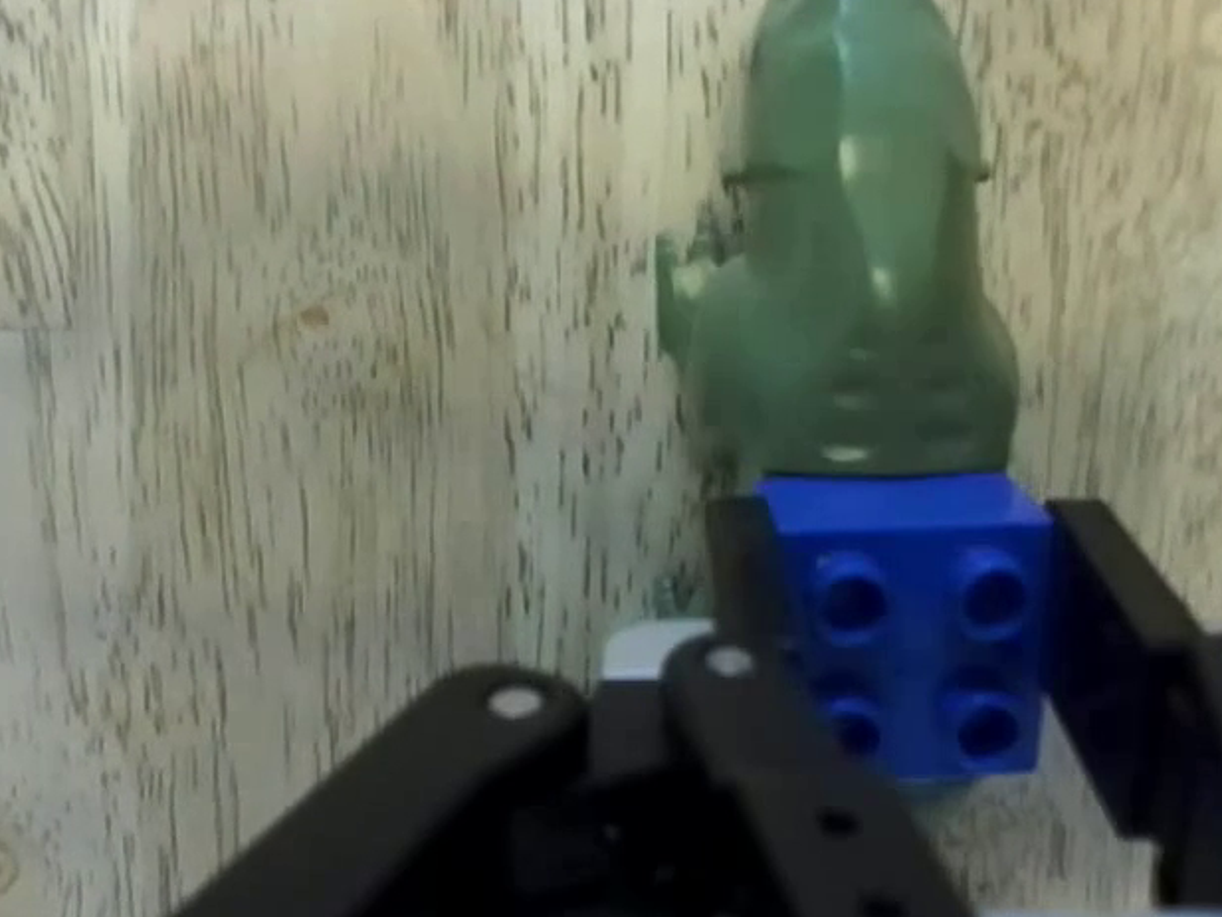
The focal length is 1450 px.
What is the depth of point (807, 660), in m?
0.162
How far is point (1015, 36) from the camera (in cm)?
22.8
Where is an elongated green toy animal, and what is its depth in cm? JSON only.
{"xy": [830, 333], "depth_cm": 18.0}
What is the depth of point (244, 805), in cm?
23.7
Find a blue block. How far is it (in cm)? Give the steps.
Position in the image: (919, 591)
Edge pixels: (904, 479), (910, 778)
Apparent span = sqrt((910 - 904)^2 + (778 - 479)^2) = 299 px
Real span ≈ 3.4 cm
Distance = focal length * real span / apparent span = 1450 * 3.4 / 299 = 16.5 cm
